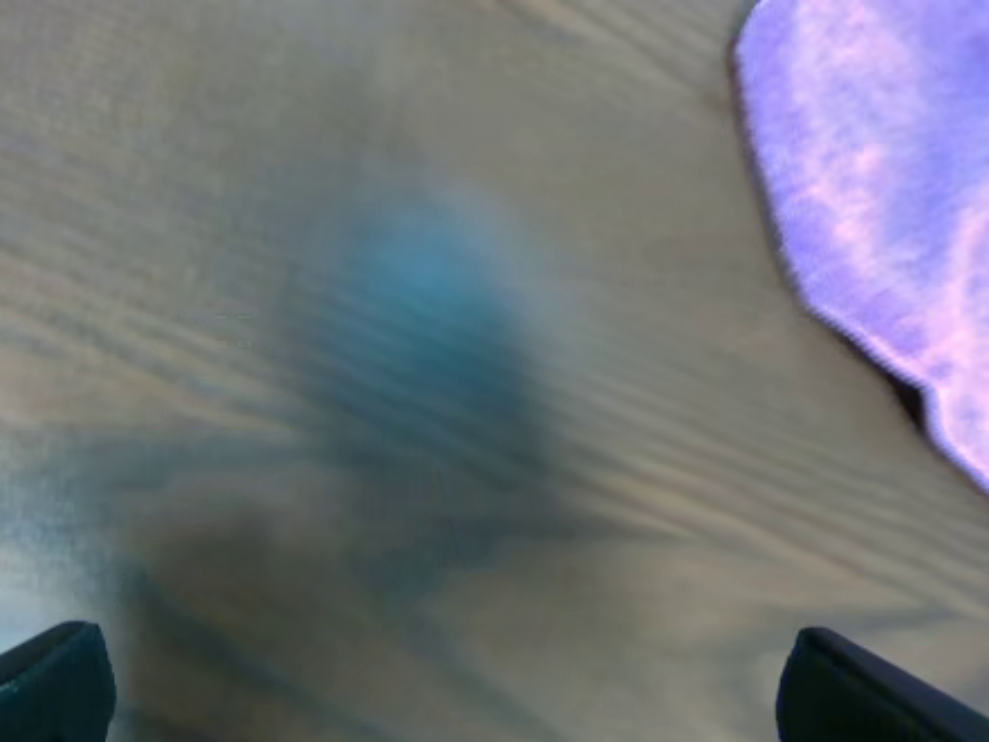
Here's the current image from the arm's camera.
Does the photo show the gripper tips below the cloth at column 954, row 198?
Yes
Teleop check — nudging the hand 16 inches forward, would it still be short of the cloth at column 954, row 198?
No
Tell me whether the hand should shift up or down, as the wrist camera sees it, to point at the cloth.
Up
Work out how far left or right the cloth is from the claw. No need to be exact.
Right: 9 inches
